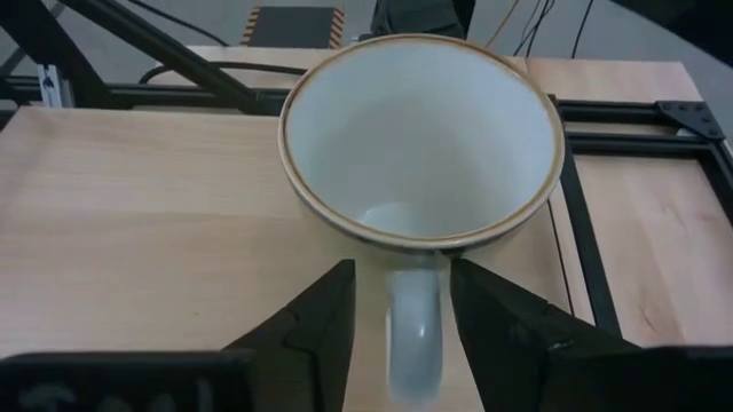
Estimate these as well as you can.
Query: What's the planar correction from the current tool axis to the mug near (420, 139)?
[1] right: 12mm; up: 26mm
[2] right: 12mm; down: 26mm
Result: [1] right: 12mm; up: 26mm
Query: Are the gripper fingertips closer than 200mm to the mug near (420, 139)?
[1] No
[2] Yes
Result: [2] Yes
